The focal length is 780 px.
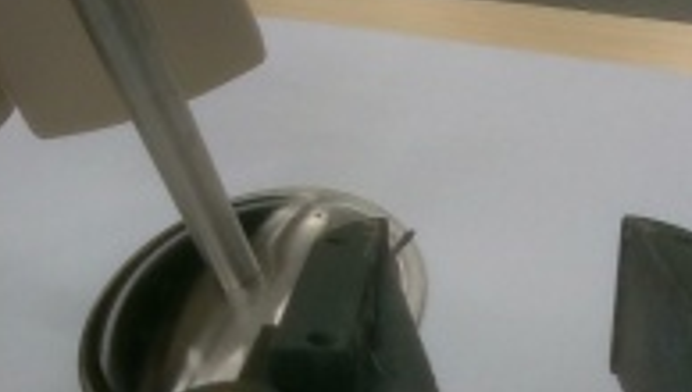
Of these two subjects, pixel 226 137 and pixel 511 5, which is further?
pixel 511 5

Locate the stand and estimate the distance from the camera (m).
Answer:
[126,33], 0.248 m

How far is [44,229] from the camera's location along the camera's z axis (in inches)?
16.06

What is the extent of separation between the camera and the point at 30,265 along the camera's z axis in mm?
388

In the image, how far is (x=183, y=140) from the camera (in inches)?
10.86

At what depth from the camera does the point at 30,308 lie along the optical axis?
0.366 metres

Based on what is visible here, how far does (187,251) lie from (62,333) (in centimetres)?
6.3

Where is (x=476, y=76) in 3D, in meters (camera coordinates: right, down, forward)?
(0.074, -0.067, 0.436)

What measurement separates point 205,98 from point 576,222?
0.241m

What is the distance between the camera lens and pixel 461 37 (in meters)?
0.506

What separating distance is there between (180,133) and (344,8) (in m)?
0.314

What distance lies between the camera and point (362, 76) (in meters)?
0.458

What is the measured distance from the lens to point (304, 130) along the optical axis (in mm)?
429

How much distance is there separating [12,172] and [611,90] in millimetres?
331

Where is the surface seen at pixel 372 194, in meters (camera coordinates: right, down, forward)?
(0.014, -0.001, 0.378)

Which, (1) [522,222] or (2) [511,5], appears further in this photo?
(2) [511,5]

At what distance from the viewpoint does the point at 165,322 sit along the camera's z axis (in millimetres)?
331

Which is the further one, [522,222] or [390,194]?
[390,194]
